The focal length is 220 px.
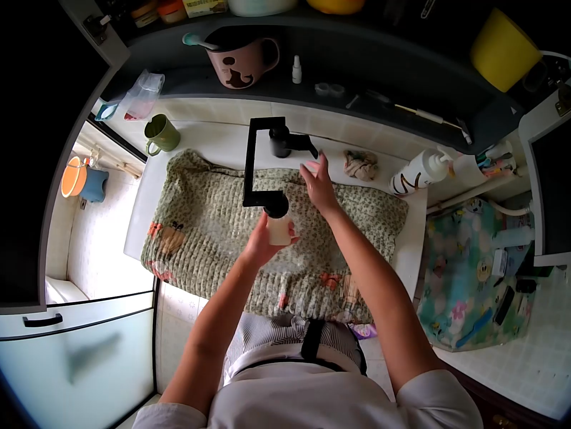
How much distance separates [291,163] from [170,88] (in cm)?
37.6

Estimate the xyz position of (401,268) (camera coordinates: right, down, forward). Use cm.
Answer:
(31.3, 14.7, 52.4)

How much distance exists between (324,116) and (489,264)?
0.77 m

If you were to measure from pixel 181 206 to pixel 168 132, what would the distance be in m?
0.23

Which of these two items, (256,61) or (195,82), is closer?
(256,61)

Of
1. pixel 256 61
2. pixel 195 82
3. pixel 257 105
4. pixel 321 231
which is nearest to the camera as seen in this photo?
pixel 256 61

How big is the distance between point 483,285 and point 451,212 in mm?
330

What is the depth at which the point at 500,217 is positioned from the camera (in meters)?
0.56

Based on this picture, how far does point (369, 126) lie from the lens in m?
0.48

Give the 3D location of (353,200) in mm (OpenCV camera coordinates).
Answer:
(192, -39, 600)

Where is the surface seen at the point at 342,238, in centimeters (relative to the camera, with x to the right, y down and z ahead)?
(10.8, 4.6, 40.8)

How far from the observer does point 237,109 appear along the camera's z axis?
0.53 m

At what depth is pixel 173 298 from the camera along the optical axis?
1421 millimetres

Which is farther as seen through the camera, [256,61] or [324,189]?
[324,189]

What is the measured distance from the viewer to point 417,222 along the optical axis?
545mm

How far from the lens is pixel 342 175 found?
1.887 ft

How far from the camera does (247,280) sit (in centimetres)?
42.7

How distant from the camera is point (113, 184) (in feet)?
5.40

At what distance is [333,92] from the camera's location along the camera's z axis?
0.33m

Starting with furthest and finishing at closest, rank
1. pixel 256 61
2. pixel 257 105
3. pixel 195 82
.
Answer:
pixel 257 105
pixel 195 82
pixel 256 61

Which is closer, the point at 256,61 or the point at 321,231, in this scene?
the point at 256,61

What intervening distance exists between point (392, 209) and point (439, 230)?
0.45 m

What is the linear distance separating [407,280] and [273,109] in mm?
580
